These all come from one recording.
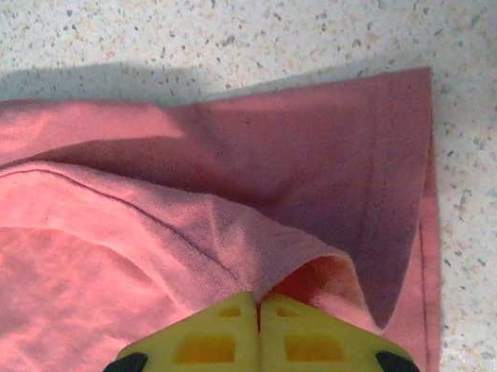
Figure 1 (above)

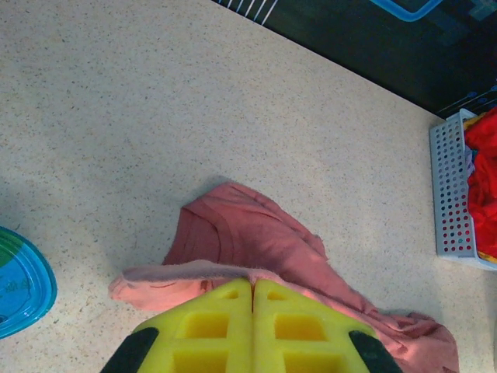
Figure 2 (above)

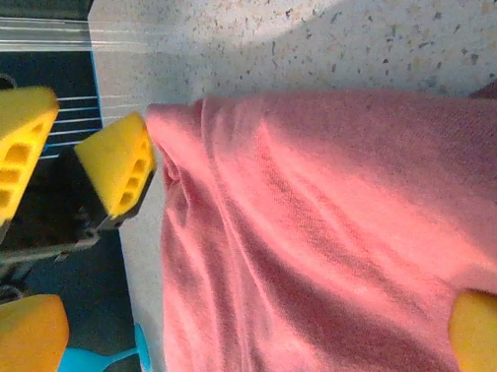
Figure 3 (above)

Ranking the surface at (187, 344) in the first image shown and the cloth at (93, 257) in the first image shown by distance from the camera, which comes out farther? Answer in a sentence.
That would be the cloth at (93, 257) in the first image shown.

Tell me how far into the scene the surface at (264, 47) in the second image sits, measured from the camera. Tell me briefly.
About 58.4cm from the camera.

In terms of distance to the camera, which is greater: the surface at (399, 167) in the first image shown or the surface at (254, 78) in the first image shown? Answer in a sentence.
The farther one is the surface at (254, 78) in the first image shown.

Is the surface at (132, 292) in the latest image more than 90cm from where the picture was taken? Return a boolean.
False

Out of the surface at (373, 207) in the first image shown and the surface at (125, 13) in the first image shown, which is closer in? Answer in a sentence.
The surface at (373, 207) in the first image shown is closer.

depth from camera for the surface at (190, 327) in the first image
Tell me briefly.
Somewhere near 7.4cm.

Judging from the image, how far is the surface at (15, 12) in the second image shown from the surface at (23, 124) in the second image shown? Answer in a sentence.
The distance is about 16.6cm.

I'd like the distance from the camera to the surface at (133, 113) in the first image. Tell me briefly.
Depth: 19.0cm.

